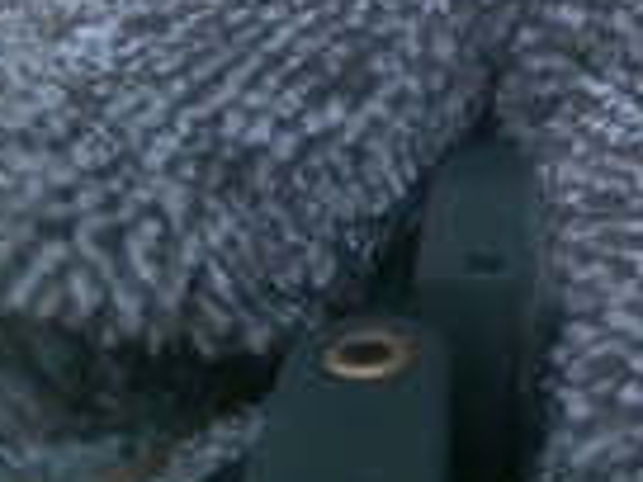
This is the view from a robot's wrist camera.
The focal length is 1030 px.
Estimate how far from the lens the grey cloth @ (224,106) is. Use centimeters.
approximately 7.7 centimeters
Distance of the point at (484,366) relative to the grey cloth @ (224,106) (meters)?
approximately 0.027 meters
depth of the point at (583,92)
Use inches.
approximately 3.3 inches
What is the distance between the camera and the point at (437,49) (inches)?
approximately 3.3 inches
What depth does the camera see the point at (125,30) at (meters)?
approximately 0.078 meters
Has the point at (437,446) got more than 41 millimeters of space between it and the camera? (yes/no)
yes
